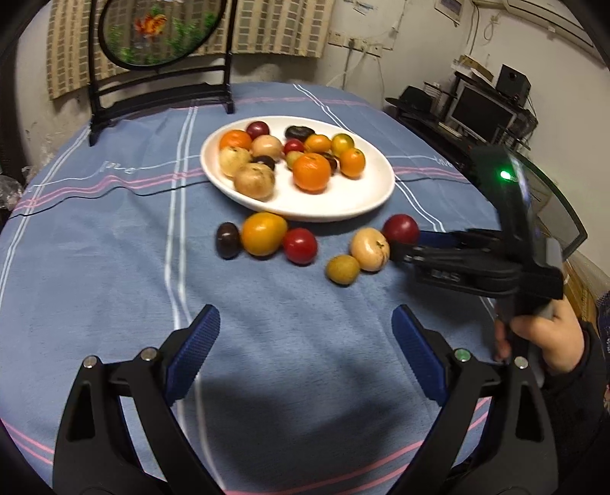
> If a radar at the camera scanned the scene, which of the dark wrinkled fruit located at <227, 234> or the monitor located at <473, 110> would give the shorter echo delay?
The dark wrinkled fruit.
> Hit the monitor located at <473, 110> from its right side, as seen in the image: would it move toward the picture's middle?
Yes.
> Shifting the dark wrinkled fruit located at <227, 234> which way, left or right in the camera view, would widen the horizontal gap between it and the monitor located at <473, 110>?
Left.
